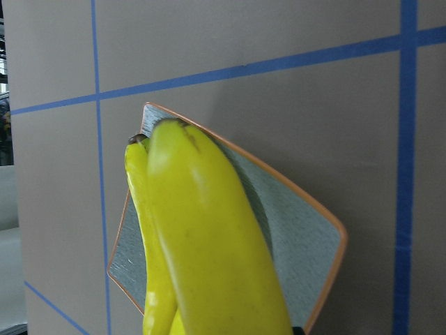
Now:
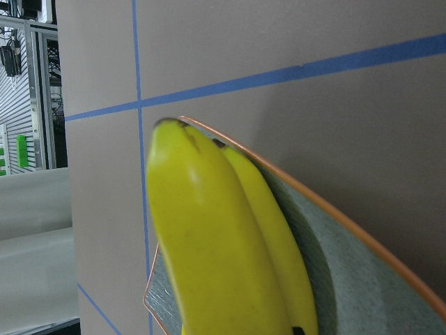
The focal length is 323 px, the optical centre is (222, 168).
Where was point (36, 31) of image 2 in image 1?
out of view
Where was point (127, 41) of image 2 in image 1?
[85, 38]
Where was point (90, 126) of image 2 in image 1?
[41, 119]
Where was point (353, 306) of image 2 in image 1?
[283, 240]
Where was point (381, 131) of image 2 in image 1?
[303, 116]
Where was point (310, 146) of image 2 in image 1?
[252, 129]
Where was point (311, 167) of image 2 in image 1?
[253, 146]
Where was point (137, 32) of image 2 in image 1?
[96, 30]
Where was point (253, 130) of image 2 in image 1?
[206, 118]
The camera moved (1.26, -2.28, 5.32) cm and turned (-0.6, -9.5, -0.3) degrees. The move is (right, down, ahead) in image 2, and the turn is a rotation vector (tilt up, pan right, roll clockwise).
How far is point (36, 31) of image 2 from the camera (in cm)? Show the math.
In image 1: out of view, so can't triangulate
Estimated depth ≈ 124.5 cm
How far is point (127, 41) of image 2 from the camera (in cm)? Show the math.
In image 1: (85, 38)
Lens distortion: small
Without the rotation = (85, 38) rotated by (0.6, 9.5, 0.3) degrees = (145, 41)
Parallax in x = 145 - 127 = 18 px
Pixels from centre = 145 - 222 = -77 px
Depth = (focal length * move right - pixels from centre * move ahead) / parallax = (323 * 1.26 - (-77) * 5.32) / 18 = (406.98 - (-409.64)) / 18 = 816.62 / 18 = 45.4 cm
